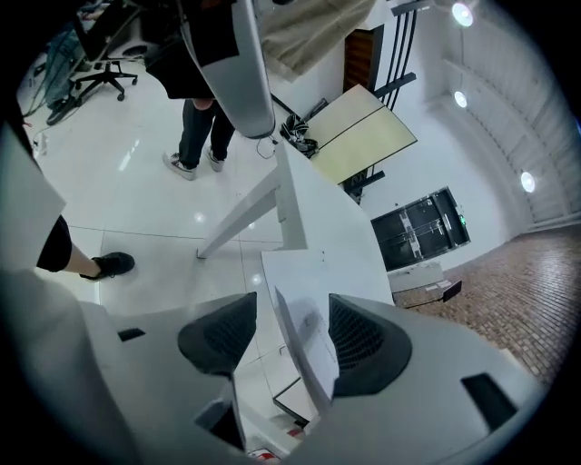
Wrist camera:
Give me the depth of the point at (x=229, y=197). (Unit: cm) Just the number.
104.1
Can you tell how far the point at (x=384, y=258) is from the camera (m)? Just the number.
4.244
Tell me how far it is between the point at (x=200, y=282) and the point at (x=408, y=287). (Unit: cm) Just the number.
454.0
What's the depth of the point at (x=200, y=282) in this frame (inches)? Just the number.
25.6
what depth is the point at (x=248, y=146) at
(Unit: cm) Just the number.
147.6
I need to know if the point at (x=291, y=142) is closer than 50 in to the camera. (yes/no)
no
